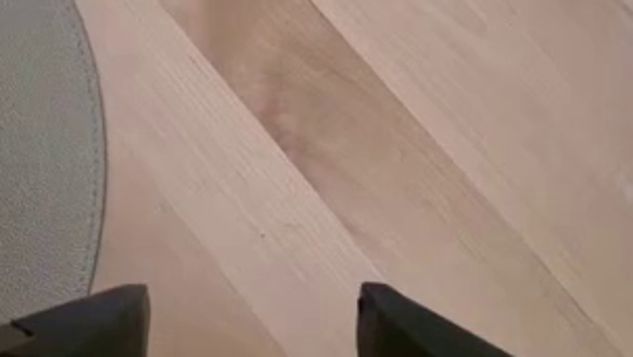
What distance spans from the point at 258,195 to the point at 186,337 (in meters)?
0.058

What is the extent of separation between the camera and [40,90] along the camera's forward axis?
25.5 cm

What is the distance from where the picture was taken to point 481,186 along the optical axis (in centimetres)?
26.5

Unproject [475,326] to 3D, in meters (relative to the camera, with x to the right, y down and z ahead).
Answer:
(0.054, 0.053, 0.252)

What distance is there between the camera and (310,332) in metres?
0.244

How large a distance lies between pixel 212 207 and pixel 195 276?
0.026 m

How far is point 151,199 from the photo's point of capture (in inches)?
9.83

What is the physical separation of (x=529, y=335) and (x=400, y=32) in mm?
122

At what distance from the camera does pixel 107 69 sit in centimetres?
26.0

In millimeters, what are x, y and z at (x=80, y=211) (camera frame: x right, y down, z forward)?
(-89, 12, 245)

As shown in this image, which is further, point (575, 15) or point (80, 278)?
point (575, 15)

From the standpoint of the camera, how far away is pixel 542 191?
267 mm

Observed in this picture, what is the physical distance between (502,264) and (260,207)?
0.292ft

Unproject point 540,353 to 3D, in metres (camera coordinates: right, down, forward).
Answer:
(0.076, 0.061, 0.252)

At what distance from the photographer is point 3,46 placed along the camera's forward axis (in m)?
0.258

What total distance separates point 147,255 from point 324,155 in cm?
7.6

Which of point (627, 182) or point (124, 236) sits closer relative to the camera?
point (124, 236)

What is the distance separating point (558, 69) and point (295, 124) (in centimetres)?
10.2

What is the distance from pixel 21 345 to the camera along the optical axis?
0.236 feet

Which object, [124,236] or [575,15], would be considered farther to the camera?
[575,15]

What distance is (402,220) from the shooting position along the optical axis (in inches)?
10.18
